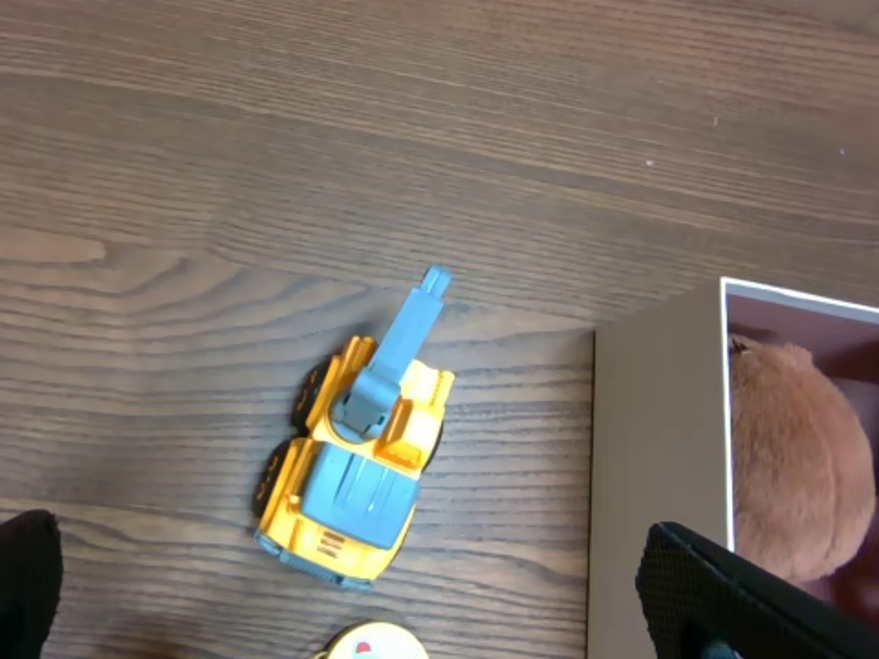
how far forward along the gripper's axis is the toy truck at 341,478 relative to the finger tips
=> I'd say 10.0 cm.
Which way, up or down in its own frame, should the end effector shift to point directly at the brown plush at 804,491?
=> It's down.
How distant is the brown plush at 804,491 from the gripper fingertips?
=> 24.0 cm away.
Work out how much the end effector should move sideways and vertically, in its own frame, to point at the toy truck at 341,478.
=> Go 0.4 cm to the left and 7.1 cm down.
